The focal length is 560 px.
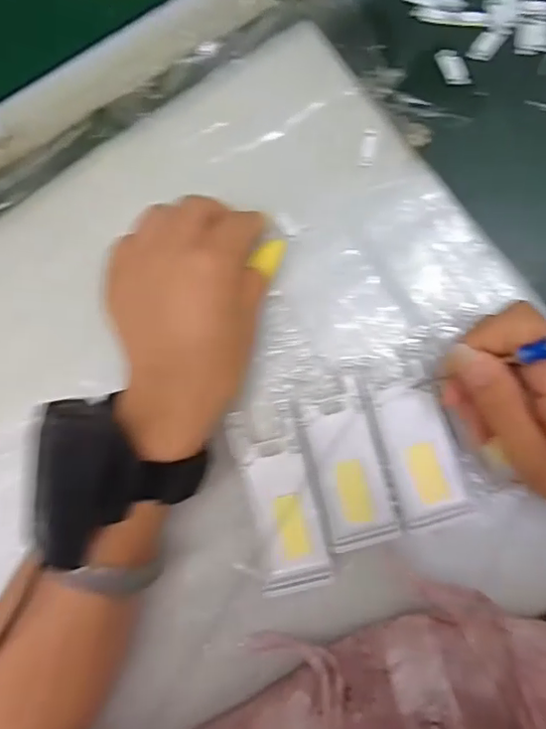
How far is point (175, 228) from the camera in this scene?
28.9 cm

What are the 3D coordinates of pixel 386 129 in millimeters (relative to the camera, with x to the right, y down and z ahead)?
(71, -146, 334)

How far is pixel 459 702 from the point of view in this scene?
26.2 centimetres

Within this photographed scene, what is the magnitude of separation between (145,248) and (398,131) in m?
0.173

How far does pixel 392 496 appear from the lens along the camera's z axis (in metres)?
0.322

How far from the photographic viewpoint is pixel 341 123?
0.339m

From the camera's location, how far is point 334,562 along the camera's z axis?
320 millimetres

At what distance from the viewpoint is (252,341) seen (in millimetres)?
324

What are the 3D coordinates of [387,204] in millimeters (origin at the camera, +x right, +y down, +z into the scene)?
(71, -100, 335)

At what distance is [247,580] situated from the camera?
1.076 ft

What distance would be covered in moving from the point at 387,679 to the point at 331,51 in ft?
1.194

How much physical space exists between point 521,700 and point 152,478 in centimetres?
19.5

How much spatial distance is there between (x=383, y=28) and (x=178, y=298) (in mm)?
232

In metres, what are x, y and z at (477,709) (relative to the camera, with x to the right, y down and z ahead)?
(0.094, 0.157, 0.256)

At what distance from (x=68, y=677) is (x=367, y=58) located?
393mm

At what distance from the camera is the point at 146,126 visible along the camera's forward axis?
366 millimetres

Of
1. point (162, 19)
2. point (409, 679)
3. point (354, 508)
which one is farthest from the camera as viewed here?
point (162, 19)

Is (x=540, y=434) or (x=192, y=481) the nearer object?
(x=540, y=434)

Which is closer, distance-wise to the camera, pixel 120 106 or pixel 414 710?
pixel 414 710

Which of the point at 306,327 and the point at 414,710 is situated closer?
the point at 414,710

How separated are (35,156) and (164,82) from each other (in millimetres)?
98

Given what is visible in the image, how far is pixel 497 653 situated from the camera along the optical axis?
0.268 metres

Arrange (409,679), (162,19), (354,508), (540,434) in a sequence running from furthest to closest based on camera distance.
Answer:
(162,19) > (354,508) > (409,679) > (540,434)
